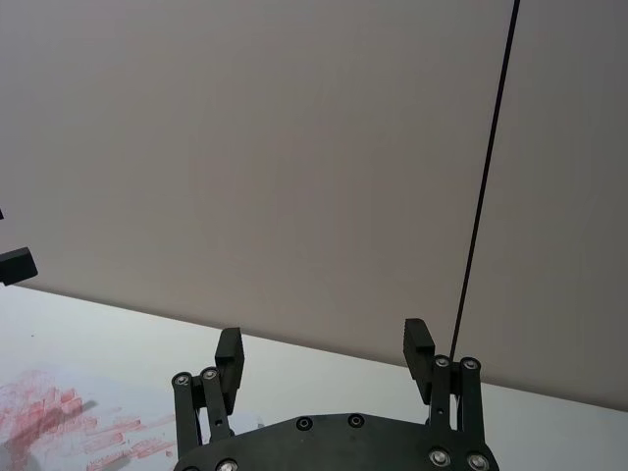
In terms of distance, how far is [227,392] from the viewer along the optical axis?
0.442ft

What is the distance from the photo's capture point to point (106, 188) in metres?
0.496

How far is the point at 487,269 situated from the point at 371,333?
0.153m

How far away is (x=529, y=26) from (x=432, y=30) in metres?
0.070

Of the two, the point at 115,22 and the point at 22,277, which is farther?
the point at 115,22

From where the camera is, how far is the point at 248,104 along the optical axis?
1.273 feet

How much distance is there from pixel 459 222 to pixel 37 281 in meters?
0.627

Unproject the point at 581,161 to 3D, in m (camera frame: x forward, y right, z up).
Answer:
(0.313, 0.220, 0.061)

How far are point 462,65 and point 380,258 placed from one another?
201 millimetres

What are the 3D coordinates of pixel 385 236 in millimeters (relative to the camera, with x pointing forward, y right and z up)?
(406, 76, -1)

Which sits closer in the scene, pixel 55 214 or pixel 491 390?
pixel 491 390

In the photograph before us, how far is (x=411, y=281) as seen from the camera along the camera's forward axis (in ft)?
1.372

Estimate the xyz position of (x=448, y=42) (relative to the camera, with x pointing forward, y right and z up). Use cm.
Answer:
(30.8, 10.9, 15.5)

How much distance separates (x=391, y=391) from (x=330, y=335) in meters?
0.099

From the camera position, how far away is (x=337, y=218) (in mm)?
414

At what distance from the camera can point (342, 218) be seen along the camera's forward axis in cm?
41.2

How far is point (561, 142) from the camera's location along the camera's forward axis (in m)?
0.312

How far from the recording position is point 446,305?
416 millimetres

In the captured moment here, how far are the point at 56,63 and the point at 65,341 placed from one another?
336 millimetres

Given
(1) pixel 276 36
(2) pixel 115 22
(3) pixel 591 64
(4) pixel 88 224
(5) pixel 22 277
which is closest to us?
(5) pixel 22 277

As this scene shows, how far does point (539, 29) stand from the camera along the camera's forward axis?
0.284 meters

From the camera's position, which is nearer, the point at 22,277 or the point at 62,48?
the point at 22,277

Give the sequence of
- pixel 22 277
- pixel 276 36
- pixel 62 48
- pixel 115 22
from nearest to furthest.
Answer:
pixel 22 277 → pixel 276 36 → pixel 115 22 → pixel 62 48
